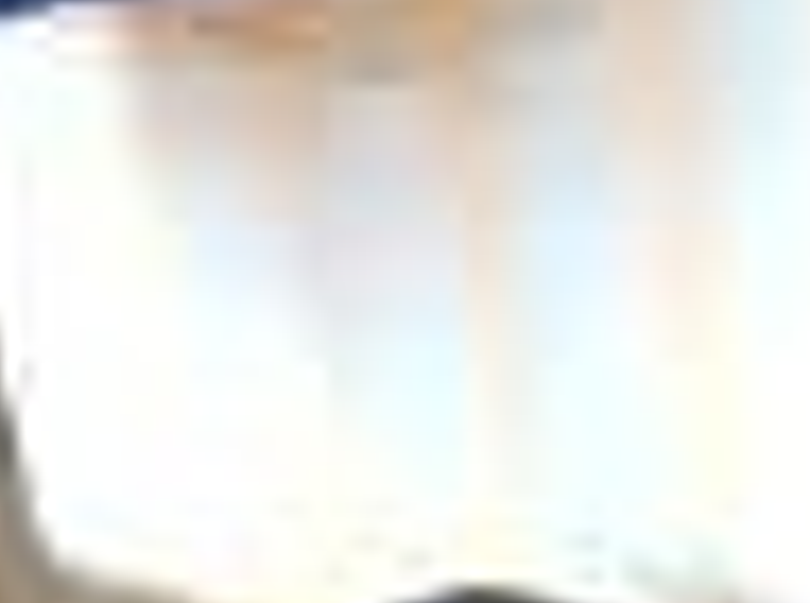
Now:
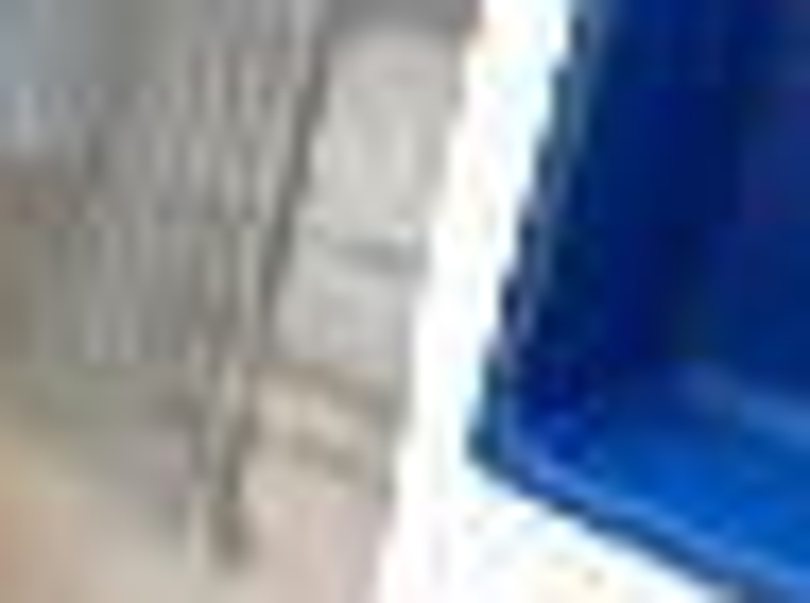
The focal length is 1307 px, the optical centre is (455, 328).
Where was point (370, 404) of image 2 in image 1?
hidden
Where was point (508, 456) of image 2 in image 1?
out of view
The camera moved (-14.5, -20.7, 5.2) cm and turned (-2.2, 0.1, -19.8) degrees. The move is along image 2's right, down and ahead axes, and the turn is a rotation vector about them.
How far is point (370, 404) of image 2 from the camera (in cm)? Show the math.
Match in image 1: hidden, so can't triangulate
Estimated depth ≈ 145.3 cm
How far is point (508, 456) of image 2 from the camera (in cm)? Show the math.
Match in image 1: out of view, so can't triangulate
Estimated depth ≈ 32.7 cm
